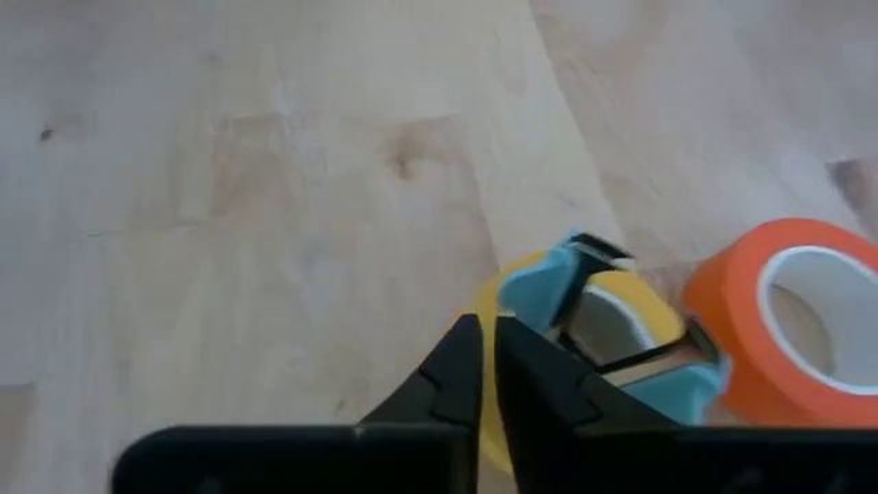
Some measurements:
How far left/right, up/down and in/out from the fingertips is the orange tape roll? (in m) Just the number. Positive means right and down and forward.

(0.098, -0.009, 0.027)

